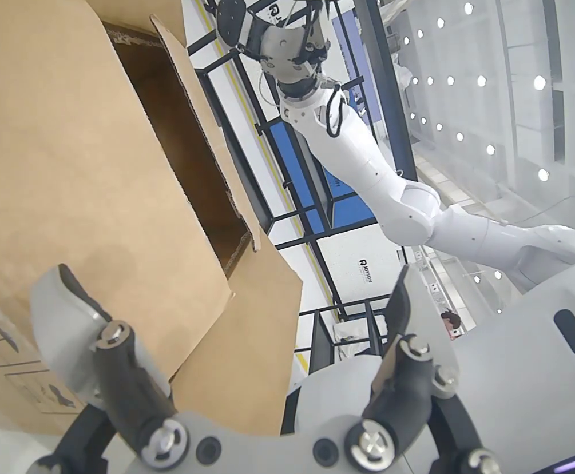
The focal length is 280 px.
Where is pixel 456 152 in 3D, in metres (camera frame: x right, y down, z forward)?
(2.896, -1.447, 4.887)

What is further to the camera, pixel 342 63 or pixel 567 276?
pixel 342 63

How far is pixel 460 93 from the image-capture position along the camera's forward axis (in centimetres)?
446.0

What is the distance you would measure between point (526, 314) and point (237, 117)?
289.1cm

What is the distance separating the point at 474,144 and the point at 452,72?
116.8 cm

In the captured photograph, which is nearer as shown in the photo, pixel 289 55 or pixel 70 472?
pixel 70 472

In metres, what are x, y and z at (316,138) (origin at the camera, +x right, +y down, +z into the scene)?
(0.050, -0.173, 0.495)

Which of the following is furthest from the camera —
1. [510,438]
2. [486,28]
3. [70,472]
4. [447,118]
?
[447,118]

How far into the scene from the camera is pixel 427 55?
4.676 m

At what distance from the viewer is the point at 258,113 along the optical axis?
117.54 inches

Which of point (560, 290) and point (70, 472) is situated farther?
point (560, 290)

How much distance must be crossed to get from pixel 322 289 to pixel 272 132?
200.6cm

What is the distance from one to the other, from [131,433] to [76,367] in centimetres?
2.9

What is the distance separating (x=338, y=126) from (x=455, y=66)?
522.7 centimetres

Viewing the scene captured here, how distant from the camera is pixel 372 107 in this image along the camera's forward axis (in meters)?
2.831

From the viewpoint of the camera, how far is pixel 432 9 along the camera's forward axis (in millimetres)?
4300

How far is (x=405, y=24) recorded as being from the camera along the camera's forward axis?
15.228 feet

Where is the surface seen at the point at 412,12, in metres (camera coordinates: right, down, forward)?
(2.006, -3.603, 4.556)

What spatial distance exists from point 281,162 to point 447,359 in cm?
323.3

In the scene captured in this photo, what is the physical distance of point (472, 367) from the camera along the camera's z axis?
1.306 feet

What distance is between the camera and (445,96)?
4.693 meters

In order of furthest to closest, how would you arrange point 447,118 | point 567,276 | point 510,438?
point 447,118
point 567,276
point 510,438

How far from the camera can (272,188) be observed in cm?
302.9
